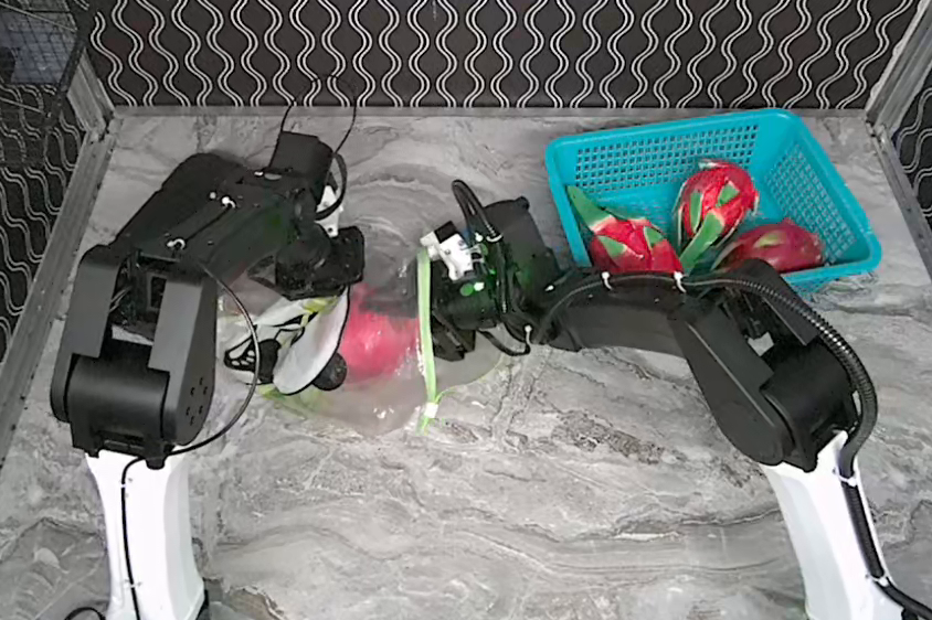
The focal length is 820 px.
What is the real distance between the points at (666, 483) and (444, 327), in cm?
29.4
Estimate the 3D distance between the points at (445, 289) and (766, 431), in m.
0.408
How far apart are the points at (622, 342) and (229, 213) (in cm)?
34.9
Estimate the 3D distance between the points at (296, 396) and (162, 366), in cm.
38.3
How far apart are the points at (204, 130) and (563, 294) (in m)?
0.669
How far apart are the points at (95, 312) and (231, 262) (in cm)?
11.4
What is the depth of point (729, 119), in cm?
108.3
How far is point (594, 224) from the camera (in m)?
1.004
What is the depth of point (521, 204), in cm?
87.5
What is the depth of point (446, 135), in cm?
120.8
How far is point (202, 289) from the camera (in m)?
0.551
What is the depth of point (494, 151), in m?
1.191
